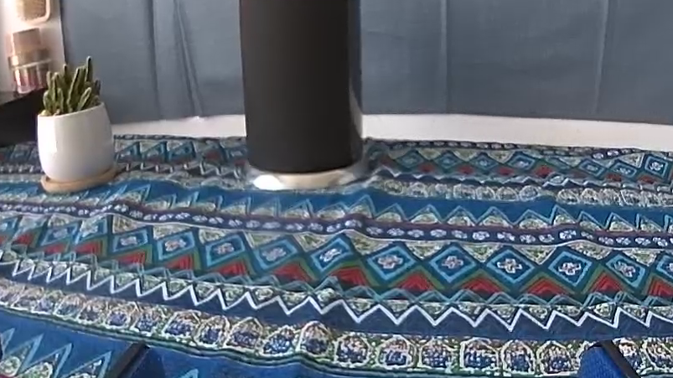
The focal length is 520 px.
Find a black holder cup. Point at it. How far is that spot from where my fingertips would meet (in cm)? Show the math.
Where the fingertips would meet: at (369, 345), depth ≈ 12.9 cm
Black holder cup: at (298, 40), depth ≈ 39.4 cm
Forward = object depth - fingertip depth = 39.4 - 12.9 = 26.5 cm
Right of the fingertips ≈ -5.4 cm
Down from the fingertips ≈ -16.6 cm
Distance = sqrt(forward^2 + right^2 + down^2) = sqrt(26.5^2 + (-5.4)^2 + (-16.6)^2) = 31.7 cm
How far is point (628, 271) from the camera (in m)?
0.28
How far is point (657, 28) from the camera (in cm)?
55.2
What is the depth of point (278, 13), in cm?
38.7
